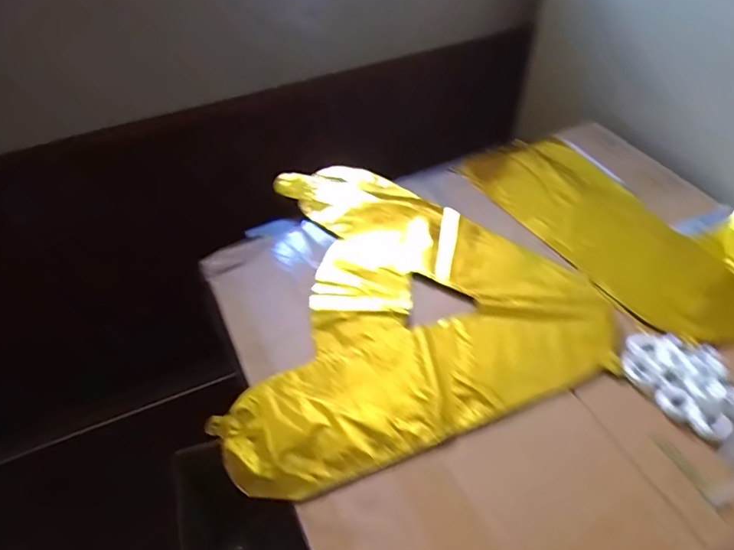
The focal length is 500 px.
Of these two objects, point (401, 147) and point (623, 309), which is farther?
point (401, 147)

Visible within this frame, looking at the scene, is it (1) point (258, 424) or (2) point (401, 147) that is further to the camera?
(2) point (401, 147)

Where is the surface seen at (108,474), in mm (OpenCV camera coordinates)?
(-732, 565, 1391)

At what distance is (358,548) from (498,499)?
0.11 meters

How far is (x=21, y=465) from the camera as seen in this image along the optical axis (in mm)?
1294

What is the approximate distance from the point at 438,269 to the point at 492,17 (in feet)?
3.01

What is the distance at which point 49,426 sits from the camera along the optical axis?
1263 millimetres

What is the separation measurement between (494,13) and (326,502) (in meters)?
1.17

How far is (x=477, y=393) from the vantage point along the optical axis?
0.43 meters

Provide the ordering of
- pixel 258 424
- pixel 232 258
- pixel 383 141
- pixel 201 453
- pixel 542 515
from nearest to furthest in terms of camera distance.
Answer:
pixel 542 515, pixel 258 424, pixel 232 258, pixel 201 453, pixel 383 141

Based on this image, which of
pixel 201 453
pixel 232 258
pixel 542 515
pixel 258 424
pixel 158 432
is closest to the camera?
pixel 542 515

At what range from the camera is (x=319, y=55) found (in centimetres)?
100.1

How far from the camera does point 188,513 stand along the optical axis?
84.9 cm

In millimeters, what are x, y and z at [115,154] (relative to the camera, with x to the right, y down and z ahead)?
(-429, -206, 842)

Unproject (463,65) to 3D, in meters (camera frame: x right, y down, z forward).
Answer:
(0.206, -0.448, 1.070)

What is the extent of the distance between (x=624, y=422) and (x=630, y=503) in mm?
65

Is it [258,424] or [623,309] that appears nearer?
[258,424]

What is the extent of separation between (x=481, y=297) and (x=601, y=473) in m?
0.19

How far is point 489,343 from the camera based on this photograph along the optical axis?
1.527 ft

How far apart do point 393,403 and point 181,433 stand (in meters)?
1.20

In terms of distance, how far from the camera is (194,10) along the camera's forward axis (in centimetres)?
64.6

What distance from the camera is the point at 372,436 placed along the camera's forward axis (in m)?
0.41

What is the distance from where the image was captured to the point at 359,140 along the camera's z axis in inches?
43.51
